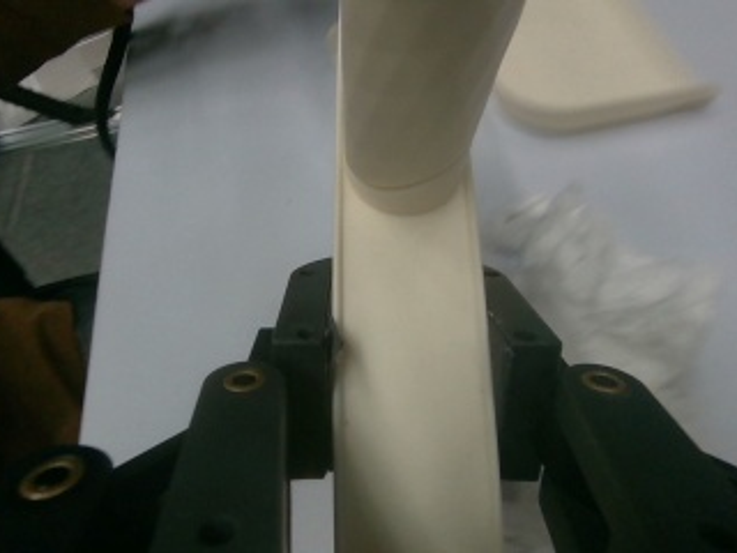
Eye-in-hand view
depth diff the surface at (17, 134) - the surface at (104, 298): 1074mm
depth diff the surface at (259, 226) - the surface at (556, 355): 174mm
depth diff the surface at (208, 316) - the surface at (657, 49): -53mm
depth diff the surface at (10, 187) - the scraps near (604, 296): 1009mm
